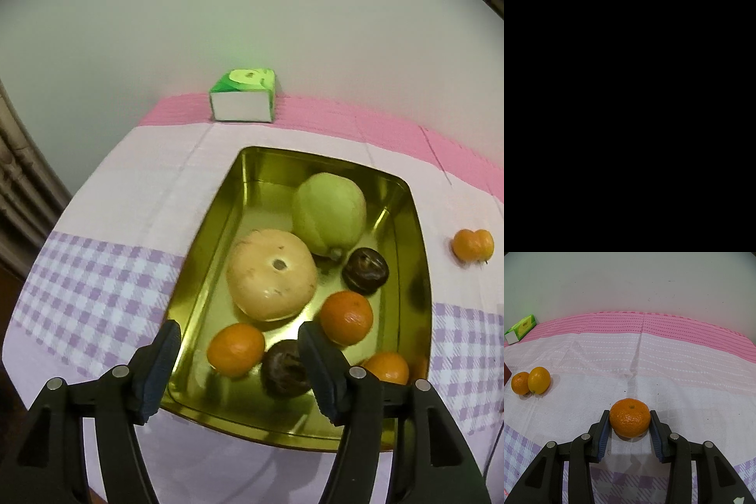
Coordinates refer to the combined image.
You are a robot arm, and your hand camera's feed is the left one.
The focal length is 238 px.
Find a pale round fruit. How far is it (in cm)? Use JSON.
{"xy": [270, 279], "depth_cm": 14.5}
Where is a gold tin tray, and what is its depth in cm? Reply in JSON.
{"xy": [417, 240], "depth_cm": 15.7}
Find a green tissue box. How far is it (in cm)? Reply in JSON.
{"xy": [242, 95], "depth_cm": 29.3}
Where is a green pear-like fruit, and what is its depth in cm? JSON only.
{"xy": [330, 213], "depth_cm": 16.3}
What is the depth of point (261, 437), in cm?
10.6
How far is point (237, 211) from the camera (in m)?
0.235
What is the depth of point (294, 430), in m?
0.136
